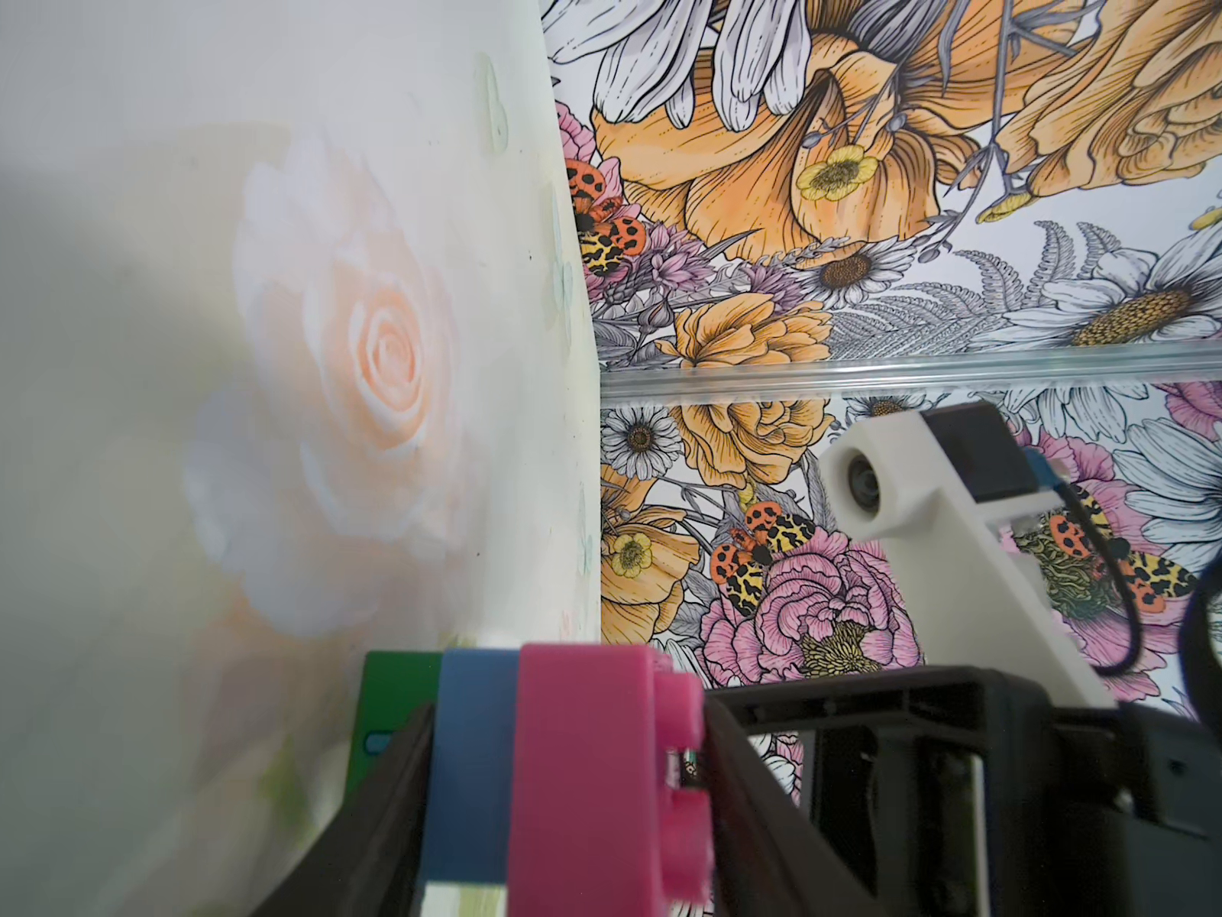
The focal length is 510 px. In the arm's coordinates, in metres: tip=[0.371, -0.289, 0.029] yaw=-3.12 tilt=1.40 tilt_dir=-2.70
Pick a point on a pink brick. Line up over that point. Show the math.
Pink brick: pixel (593, 778)
Where the gripper would land: (394, 714)
Gap right in the picture ≈ -0.023 m (measured in the arm's xy plane; from this camera angle, the point appears right of the landing spot)
Gap up in the picture ≈ 0.007 m (measured in the arm's xy plane; from this camera angle, the point appears below the landing spot)
Picture right, in the arm's axes = (cos(yaw), sin(yaw)) = (cos(-3.12), sin(-3.12)) = (-1.000, -0.022)
Picture up, in the arm's axes = (-sin(yaw), cos(yaw)) = (0.022, -1.000)
Move = gap right × picture right + gap up × picture up = -0.023 × (-1.000, -0.022) + 0.007 × (0.022, -1.000) = (0.023, -0.006) m
Target = tip + move = (0.371, -0.289) + (0.023, -0.006) = (0.394, -0.295) m
Distance to move = √(0.023² + (-0.006)²) = 0.024 m
Lined up already (within 0.02 m)? 0.024 ≥ 0.02, so no
